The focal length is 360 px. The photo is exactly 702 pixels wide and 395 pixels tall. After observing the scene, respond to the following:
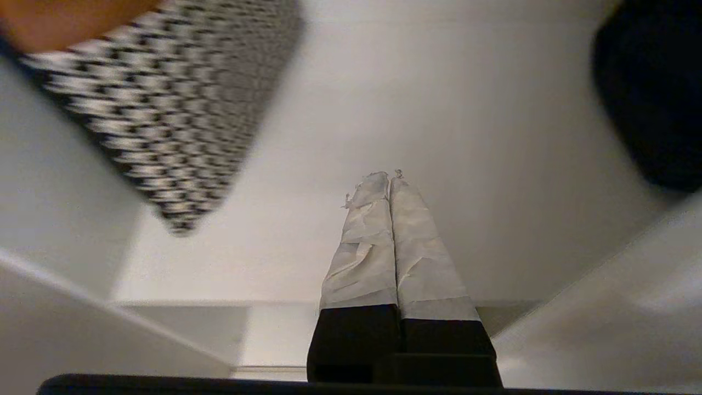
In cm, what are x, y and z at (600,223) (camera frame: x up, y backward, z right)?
(-2.4, -40.7, 28.5)

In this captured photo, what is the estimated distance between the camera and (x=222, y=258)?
0.39 meters

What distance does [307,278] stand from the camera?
37.8 cm

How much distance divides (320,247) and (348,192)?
7.9cm

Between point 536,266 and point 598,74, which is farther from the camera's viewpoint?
point 598,74

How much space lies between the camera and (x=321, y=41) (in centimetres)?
56.9

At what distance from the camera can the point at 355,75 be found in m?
0.54

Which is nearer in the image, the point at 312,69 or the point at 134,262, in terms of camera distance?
the point at 134,262

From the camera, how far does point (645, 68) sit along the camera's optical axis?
0.47 m

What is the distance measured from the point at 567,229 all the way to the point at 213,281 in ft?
1.31

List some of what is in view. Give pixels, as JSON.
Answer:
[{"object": "white shelf", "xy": [439, 109]}]

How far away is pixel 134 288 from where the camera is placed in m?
0.38

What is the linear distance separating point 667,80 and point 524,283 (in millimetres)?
334

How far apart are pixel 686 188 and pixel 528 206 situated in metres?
0.19

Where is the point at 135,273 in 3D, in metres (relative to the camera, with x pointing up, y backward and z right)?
(-0.076, -0.381, -0.235)

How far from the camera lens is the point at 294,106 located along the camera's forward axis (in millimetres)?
506

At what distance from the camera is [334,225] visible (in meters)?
0.41
